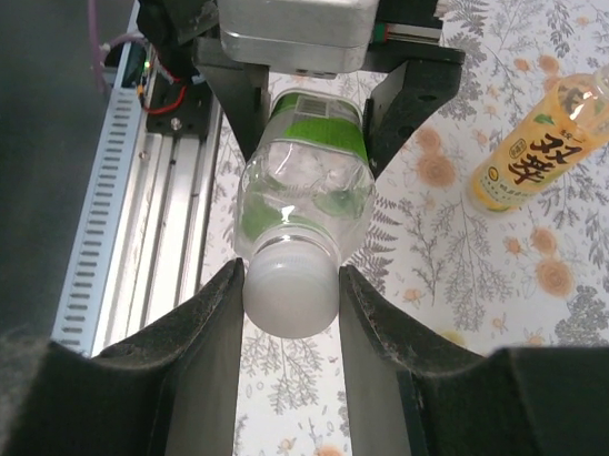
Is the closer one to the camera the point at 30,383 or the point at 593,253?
the point at 30,383

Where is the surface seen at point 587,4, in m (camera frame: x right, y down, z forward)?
(0.415, -0.328, 0.633)

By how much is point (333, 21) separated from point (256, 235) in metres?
0.09

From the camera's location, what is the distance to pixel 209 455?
0.283 ft

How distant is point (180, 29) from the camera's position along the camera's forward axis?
413 mm

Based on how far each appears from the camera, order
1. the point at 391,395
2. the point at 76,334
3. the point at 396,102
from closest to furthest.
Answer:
1. the point at 391,395
2. the point at 396,102
3. the point at 76,334

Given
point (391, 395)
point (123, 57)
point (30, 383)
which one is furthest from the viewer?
point (123, 57)

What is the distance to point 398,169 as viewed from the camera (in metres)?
0.51

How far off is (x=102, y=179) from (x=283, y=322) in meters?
0.40

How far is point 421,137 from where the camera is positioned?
1.731ft

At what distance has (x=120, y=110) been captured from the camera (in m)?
0.50

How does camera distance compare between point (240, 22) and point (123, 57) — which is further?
point (123, 57)

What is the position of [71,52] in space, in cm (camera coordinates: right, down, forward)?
(-28.8, -21.7, 52.6)

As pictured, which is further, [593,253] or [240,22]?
[593,253]

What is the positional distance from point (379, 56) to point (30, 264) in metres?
0.42

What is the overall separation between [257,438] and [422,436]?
0.38 metres

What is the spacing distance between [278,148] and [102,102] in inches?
16.34

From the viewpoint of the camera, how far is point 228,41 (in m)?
0.12

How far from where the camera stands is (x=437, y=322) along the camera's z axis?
0.45 metres

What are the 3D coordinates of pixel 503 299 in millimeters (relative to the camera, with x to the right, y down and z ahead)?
(211, 75, 466)

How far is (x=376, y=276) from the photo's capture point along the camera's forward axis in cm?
46.2

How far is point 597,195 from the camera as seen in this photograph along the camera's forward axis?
0.52m
